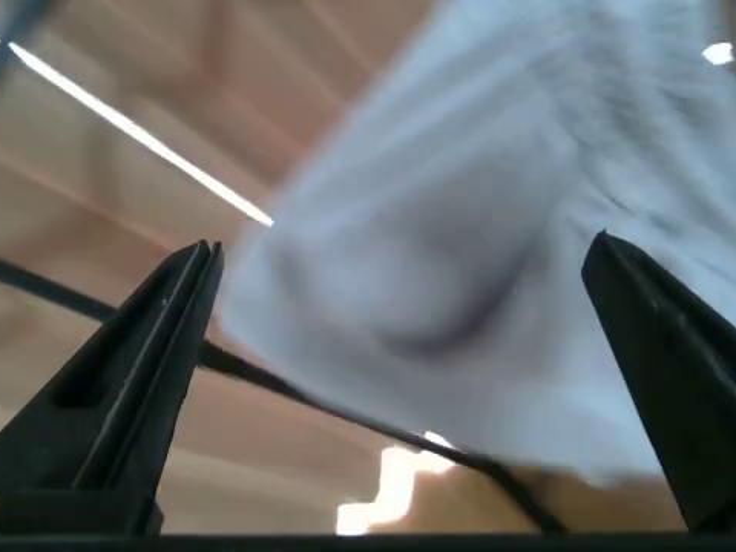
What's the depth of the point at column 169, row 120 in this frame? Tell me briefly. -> The z-distance from the camera to the point at column 169, row 120 is 22.3 in.
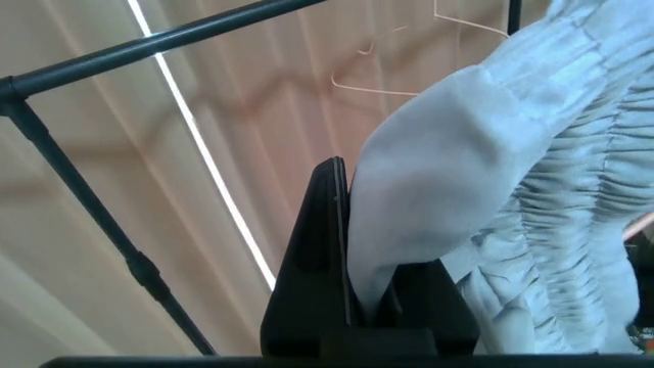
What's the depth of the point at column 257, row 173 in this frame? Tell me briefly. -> The z-distance from the camera to the point at column 257, row 173 is 26.4 in.
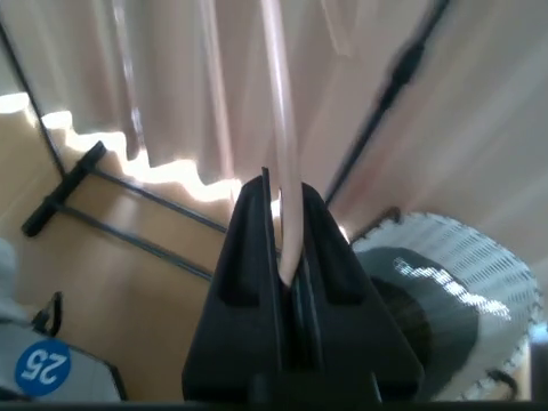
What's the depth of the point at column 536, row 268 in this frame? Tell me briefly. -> The z-distance from the camera to the point at column 536, row 268 is 36.7 in.
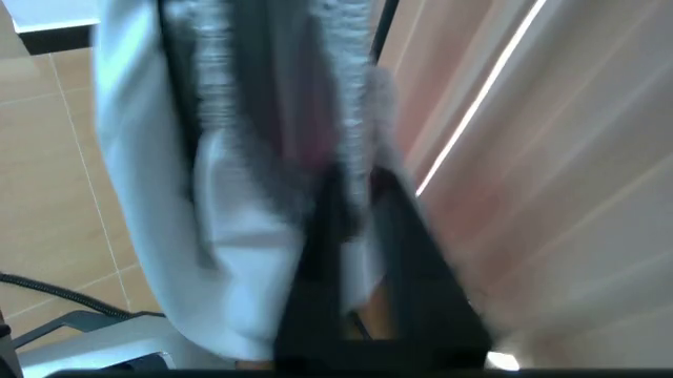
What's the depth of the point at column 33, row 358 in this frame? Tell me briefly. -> The z-distance from the camera to the point at column 33, row 358 is 23.5 in.
